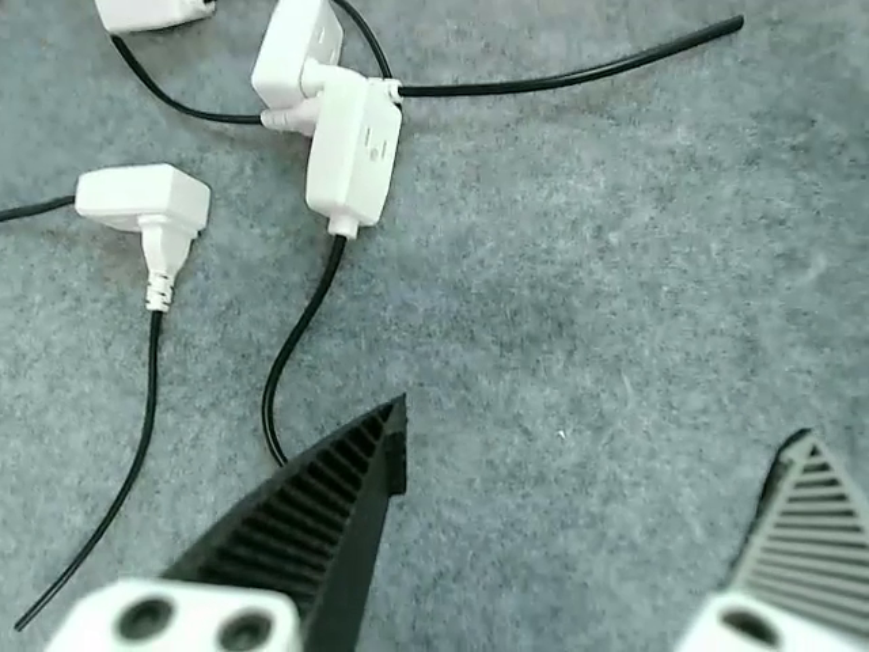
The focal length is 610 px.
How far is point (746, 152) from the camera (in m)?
0.206
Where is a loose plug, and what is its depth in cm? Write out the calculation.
Position in the image: (143, 200)
Edges: (75, 200), (189, 250)
Span in pixels = sqrt((189 - 75)^2 + (250 - 200)^2) = 124 px
Actual span: about 4.9 cm
Depth = focal length * actual span / span in pixels = 610 * 4.9 / 124 = 24.1 cm
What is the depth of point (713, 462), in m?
0.186
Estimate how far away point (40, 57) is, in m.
0.326
